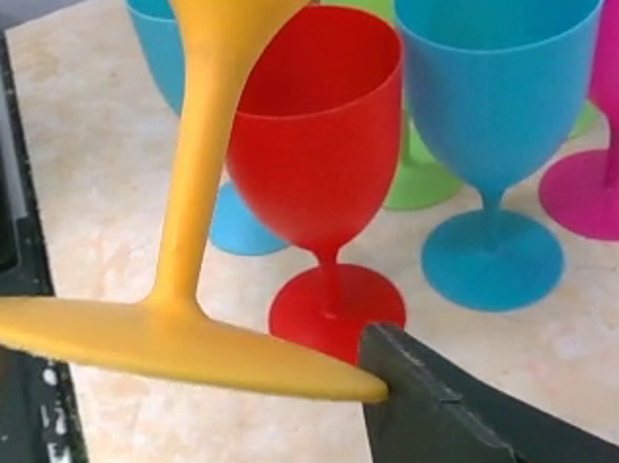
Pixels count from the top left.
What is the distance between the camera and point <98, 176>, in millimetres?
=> Maybe 542 millimetres.
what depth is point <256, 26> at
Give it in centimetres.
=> It's 13.3 centimetres away.
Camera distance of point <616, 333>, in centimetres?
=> The depth is 39.9 centimetres.
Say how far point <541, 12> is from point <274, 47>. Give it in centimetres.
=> That's roughly 12.0 centimetres.
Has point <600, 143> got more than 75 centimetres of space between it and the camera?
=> No
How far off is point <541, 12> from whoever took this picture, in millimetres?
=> 356 millimetres.
